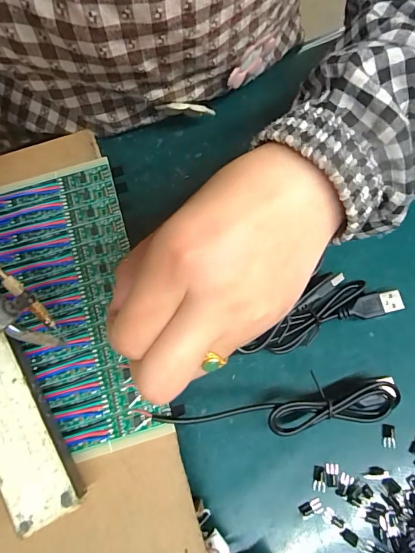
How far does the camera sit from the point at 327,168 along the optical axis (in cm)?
16.4

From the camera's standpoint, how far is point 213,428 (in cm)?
22.5

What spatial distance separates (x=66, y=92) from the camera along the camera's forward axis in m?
0.230

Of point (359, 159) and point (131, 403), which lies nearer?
point (359, 159)

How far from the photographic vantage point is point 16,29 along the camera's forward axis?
0.172m

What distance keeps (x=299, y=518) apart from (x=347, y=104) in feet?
0.691

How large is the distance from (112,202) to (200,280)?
0.112m

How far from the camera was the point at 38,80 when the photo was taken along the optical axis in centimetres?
21.7

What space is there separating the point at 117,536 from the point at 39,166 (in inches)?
8.30

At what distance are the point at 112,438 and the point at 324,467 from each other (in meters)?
0.118

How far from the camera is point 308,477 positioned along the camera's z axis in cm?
21.6

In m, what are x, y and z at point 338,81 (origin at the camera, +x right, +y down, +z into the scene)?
(0.058, -0.086, 0.171)

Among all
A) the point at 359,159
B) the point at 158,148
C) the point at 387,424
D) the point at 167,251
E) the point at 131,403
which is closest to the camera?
the point at 167,251

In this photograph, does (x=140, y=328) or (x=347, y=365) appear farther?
(x=347, y=365)

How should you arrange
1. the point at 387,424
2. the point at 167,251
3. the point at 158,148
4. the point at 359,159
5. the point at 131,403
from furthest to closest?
the point at 158,148
the point at 387,424
the point at 131,403
the point at 359,159
the point at 167,251

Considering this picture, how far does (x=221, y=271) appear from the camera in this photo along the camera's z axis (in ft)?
0.484

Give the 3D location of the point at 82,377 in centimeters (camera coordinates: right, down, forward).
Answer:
(-6.6, 5.3, 20.3)

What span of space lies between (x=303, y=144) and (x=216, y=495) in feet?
0.617

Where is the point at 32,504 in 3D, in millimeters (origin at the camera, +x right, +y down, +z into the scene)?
(-74, 97, 165)

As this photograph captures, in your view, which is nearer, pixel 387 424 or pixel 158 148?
pixel 387 424

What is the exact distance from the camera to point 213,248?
0.482ft

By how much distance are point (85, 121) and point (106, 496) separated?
0.233 meters

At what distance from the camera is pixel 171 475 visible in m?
0.188
